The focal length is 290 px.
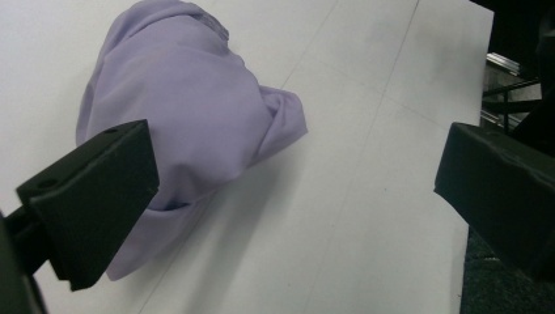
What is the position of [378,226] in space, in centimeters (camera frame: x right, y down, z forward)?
(8.0, 5.5, 22.5)

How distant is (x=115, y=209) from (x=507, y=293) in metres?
0.255

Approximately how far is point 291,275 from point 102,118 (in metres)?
0.150

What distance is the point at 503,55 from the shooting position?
143.2cm

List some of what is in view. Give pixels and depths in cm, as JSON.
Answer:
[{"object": "cloth", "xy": [190, 111], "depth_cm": 13.1}]

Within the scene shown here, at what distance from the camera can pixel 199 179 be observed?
0.130 m

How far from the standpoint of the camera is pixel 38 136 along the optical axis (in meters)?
0.201

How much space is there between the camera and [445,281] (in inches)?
8.54

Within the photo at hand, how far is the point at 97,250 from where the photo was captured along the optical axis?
6.5 centimetres

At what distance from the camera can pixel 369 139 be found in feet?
0.861

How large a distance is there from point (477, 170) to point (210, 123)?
10.3 cm

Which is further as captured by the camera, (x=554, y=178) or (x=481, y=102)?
(x=481, y=102)

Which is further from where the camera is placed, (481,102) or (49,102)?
(481,102)

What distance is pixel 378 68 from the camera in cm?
30.7

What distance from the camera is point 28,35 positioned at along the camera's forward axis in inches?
9.27

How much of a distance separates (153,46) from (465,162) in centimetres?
16.0

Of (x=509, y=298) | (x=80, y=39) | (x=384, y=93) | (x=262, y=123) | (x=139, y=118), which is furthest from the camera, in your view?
(x=384, y=93)

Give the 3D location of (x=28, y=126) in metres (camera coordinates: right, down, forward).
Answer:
(-0.179, -0.022, 0.203)
